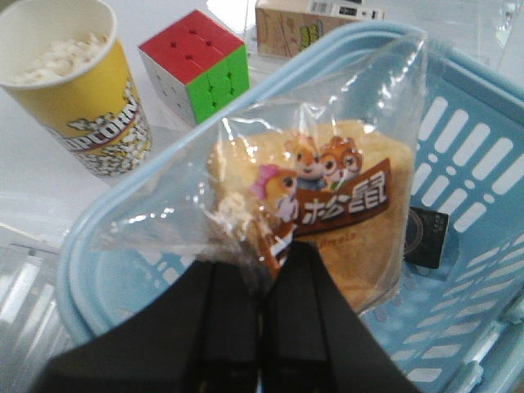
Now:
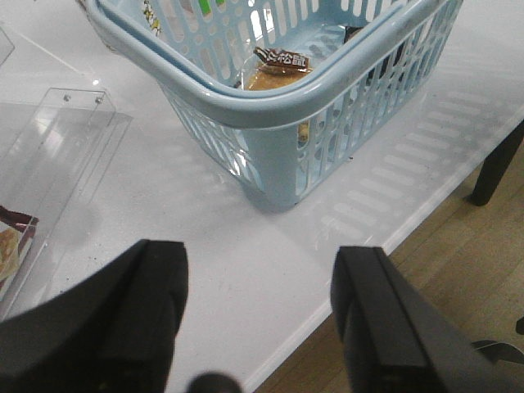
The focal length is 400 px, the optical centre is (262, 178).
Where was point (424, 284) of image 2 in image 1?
hidden
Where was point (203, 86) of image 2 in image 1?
out of view
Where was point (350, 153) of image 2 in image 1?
hidden
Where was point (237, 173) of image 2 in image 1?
out of view
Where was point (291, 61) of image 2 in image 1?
hidden
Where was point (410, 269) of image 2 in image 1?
hidden
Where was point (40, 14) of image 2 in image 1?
out of view
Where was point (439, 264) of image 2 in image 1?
hidden
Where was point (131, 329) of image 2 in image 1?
on the gripper
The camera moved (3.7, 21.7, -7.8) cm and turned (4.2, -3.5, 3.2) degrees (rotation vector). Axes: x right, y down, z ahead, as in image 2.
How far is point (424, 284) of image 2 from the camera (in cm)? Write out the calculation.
Same point in image 1: hidden, so can't triangulate
Depth ≈ 115.5 cm
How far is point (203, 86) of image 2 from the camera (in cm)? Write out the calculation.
Same point in image 1: out of view, so can't triangulate
Depth ≈ 23.9 cm
